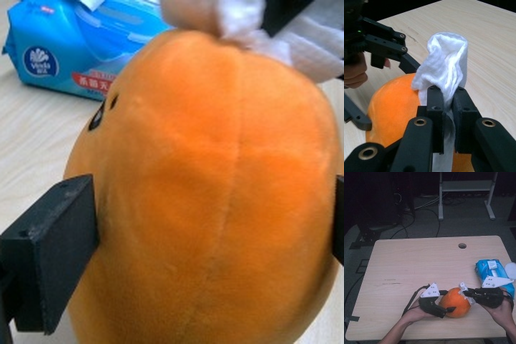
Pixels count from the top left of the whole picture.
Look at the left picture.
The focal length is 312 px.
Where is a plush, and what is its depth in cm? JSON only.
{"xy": [205, 186], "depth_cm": 7.3}
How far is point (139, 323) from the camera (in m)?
0.080
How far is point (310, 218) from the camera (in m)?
0.080
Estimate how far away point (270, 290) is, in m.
0.076
